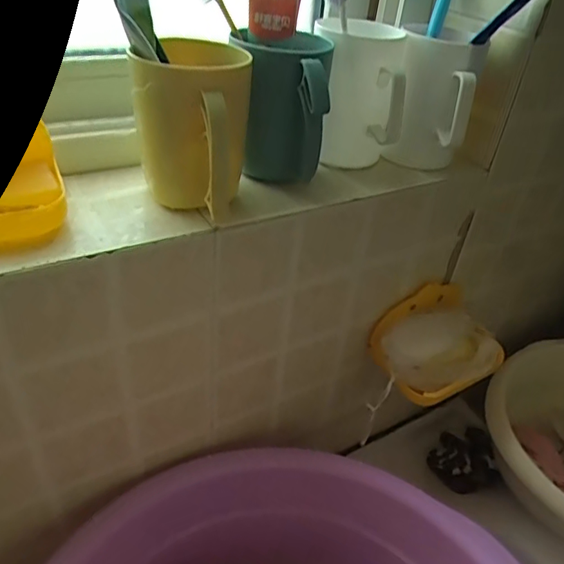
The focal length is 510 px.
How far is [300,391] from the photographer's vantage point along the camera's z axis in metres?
0.560

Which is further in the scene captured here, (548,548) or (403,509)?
(548,548)

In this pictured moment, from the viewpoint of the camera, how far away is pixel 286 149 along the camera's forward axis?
1.371 ft

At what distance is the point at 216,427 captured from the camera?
1.685ft

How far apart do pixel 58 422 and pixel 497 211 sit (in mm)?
489

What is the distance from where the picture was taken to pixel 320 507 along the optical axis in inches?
20.31

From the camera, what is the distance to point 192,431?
0.497 metres

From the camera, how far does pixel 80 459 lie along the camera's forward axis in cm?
43.2

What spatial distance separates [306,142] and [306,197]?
0.151 feet

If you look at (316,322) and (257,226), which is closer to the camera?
(257,226)

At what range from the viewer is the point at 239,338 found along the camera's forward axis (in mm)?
455

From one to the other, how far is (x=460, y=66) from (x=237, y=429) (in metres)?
0.404

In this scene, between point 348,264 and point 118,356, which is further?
point 348,264

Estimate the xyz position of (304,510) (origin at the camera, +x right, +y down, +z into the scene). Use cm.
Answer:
(2.3, 23.2, 51.9)

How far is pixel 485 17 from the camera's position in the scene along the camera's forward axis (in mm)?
482

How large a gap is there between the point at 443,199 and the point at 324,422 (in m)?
0.298

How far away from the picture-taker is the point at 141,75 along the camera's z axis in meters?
0.339

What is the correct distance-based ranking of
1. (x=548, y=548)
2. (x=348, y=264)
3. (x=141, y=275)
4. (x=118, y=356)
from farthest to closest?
(x=548, y=548) > (x=348, y=264) > (x=118, y=356) > (x=141, y=275)

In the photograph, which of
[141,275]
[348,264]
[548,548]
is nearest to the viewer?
[141,275]

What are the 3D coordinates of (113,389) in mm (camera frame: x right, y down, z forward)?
(-136, 87, 413)

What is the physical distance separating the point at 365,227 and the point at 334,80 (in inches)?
5.27

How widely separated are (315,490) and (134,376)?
0.225m

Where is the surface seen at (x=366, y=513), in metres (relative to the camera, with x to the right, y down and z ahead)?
(0.083, 0.228, 0.504)
